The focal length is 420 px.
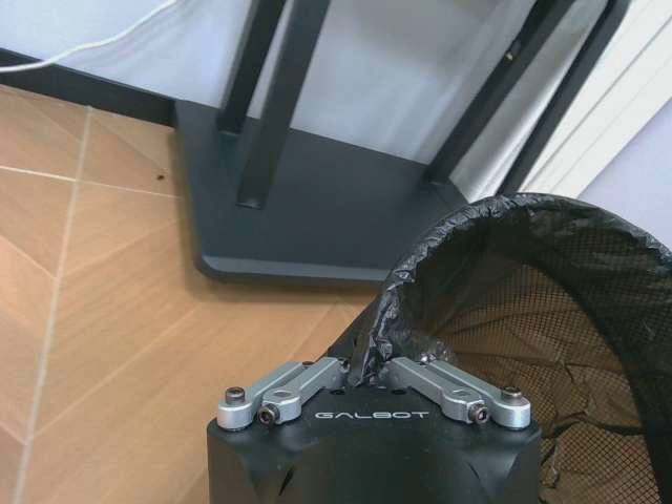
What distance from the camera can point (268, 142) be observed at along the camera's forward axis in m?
0.563

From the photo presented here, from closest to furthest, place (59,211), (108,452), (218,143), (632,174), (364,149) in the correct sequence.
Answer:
(108,452)
(59,211)
(218,143)
(364,149)
(632,174)

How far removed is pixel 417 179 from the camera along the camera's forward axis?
0.984 metres

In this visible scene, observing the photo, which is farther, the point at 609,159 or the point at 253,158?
the point at 609,159

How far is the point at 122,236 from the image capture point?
583 millimetres

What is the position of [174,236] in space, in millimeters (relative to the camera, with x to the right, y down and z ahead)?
(-249, -32, 628)

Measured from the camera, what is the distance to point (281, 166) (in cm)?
74.3

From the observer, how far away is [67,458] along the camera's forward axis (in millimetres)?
374

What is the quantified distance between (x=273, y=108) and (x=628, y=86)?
863mm

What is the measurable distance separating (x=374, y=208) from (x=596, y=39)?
0.471 metres

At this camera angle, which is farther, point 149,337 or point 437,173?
point 437,173

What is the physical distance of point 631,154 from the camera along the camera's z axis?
42.48 inches

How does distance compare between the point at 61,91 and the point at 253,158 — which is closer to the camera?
the point at 253,158

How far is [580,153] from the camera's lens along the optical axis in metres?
1.044

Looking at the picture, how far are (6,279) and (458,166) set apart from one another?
952mm

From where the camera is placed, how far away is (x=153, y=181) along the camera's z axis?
696mm

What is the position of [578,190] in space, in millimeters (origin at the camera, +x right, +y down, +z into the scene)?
(666, -188, 1144)

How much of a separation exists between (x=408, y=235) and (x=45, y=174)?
0.593 meters

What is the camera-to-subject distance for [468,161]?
104.7cm

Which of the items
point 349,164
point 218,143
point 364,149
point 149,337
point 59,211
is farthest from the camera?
point 364,149

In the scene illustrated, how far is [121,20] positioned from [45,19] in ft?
0.359

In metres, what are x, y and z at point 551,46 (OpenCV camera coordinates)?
(0.452, -0.448, 0.870)

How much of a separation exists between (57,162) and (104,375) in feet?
1.236
